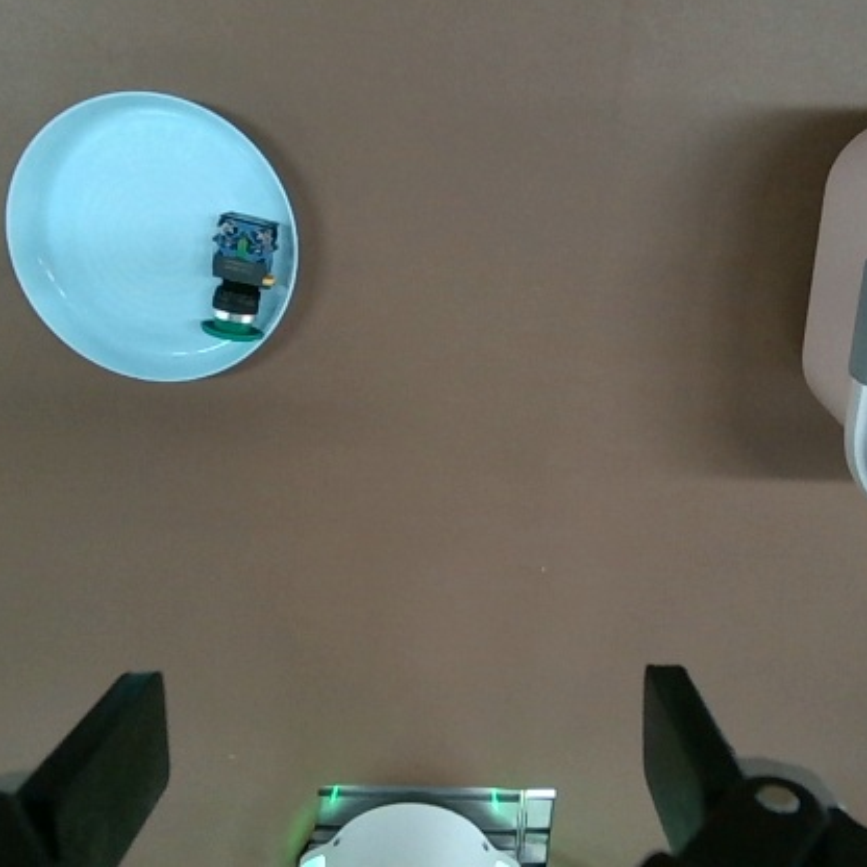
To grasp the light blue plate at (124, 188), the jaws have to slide left.
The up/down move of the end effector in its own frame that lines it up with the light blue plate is 15.1 centimeters up.
